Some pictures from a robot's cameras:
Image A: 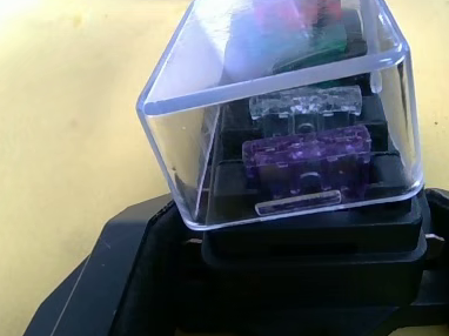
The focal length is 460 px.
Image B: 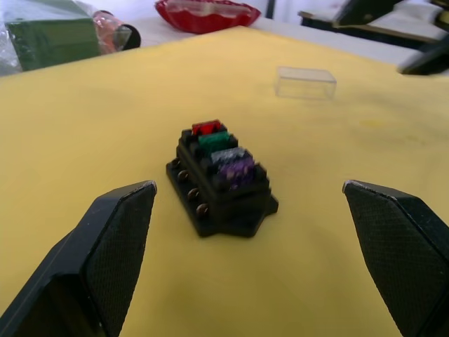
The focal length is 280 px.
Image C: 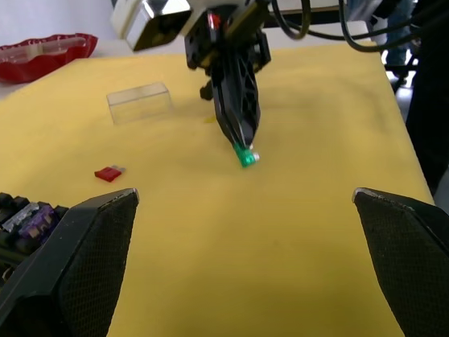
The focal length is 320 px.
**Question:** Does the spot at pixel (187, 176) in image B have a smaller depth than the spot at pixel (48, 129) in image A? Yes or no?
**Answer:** no

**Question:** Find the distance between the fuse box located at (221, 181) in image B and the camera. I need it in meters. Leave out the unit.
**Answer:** 0.14

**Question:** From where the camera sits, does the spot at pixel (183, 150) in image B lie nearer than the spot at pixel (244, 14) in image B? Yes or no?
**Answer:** yes

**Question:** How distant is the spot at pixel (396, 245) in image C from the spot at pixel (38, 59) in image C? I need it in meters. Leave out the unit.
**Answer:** 0.66

